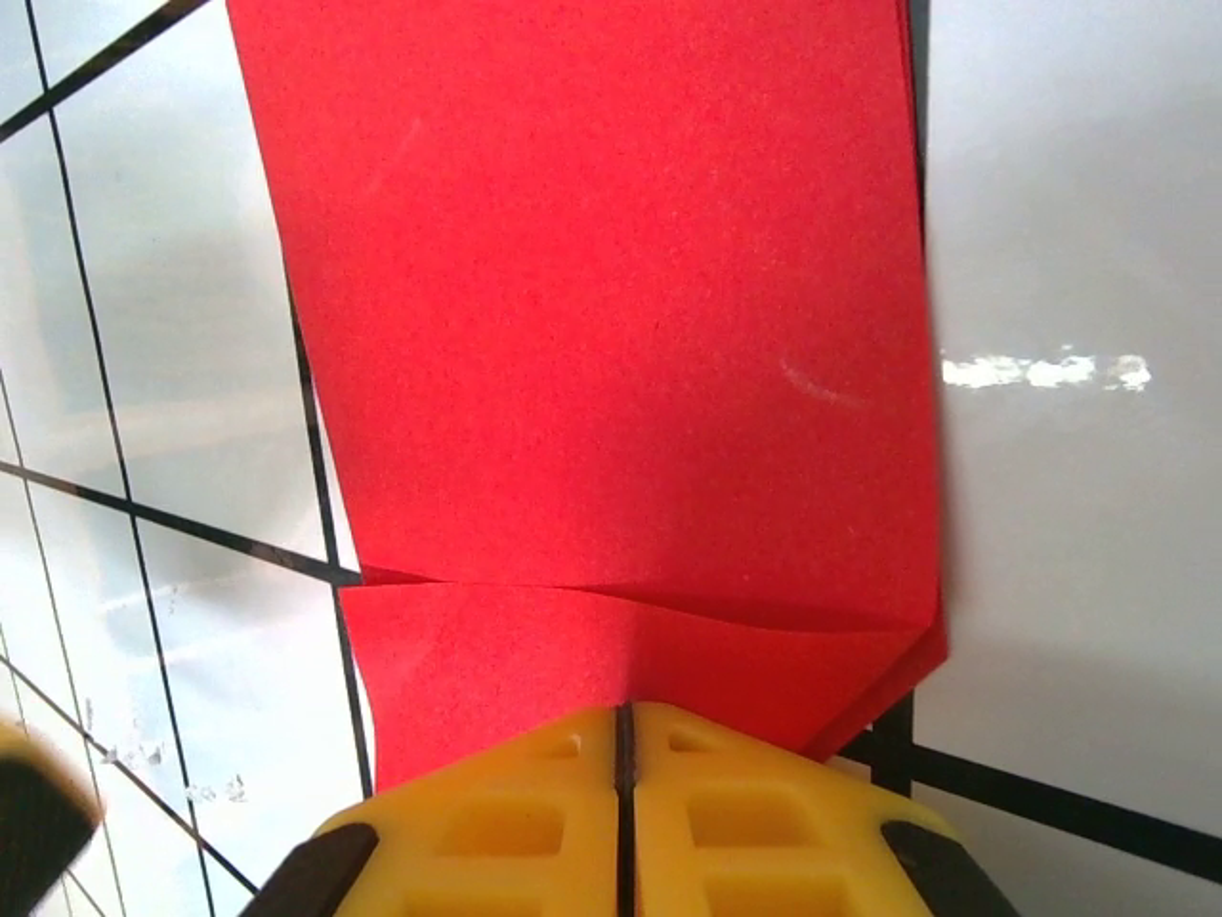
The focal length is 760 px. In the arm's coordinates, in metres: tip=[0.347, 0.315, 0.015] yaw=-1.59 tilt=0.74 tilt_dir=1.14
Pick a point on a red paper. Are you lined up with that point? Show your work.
Red paper: at (592, 344)
Going straight down, the gripper lands at: (639, 737)
Error right in the picture ≈ -0.004 m
Error up in the picture ≈ 0.049 m
Picture right, in the arm's axes = (cos(yaw), sin(yaw)) = (cos(-1.59), sin(-1.59)) = (-0.019, -1.000)
Picture up, in the arm's axes = (-sin(yaw), cos(yaw)) = (1.000, -0.019)
Move = error right × picture right + error up × picture up = -0.004 × (-0.019, -1.000) + 0.049 × (1.000, -0.019) = (0.049, 0.003) m
Target = tip + move = (0.347, 0.315) + (0.049, 0.003) = (0.396, 0.318) m
Distance to move = √(0.049² + 0.003²) = 0.049 m
Lined up (within 0.02 m)? 0.049 ≥ 0.02, so no
